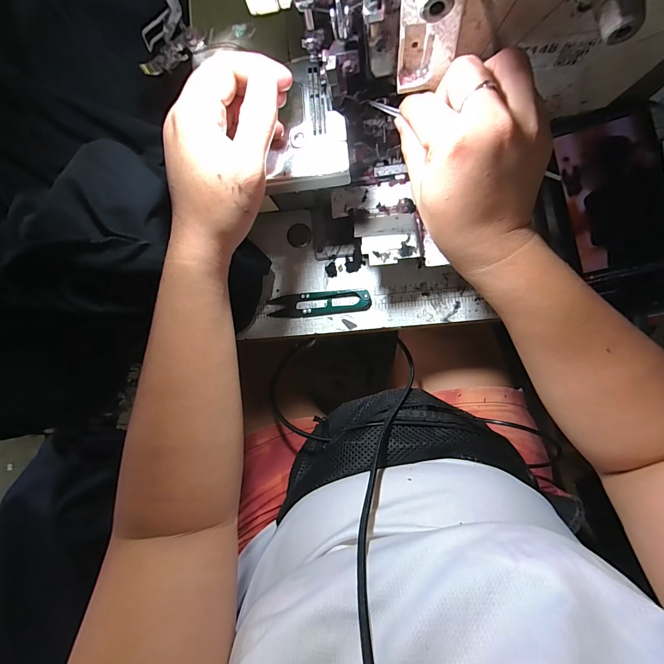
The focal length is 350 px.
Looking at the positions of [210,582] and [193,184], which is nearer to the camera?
[193,184]

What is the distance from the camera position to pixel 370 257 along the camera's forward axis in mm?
289

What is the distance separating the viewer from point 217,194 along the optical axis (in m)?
0.198

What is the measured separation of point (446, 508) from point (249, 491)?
9.33 inches

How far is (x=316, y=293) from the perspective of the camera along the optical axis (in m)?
0.351

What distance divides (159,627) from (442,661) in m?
0.151

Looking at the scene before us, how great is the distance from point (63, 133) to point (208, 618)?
356mm

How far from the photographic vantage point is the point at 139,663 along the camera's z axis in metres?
0.178

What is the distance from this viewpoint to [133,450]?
0.800 feet

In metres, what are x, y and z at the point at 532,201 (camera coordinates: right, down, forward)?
(0.121, -0.079, 0.211)

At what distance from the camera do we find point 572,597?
0.166 meters

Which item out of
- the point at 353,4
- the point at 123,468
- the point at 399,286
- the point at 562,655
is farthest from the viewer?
the point at 399,286

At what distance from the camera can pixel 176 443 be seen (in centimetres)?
23.0

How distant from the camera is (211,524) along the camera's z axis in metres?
0.252

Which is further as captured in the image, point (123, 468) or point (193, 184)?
point (123, 468)

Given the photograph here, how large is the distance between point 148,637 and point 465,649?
165 millimetres

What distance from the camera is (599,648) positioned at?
0.151 m

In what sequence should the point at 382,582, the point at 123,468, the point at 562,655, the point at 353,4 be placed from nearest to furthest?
the point at 562,655 < the point at 353,4 < the point at 382,582 < the point at 123,468

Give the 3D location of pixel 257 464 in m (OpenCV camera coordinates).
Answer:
(-0.090, 0.161, 0.422)

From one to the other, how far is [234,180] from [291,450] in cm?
33.2

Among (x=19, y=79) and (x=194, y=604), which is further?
(x=19, y=79)

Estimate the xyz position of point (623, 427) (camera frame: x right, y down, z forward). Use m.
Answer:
(0.189, 0.062, 0.226)

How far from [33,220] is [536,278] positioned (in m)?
0.313
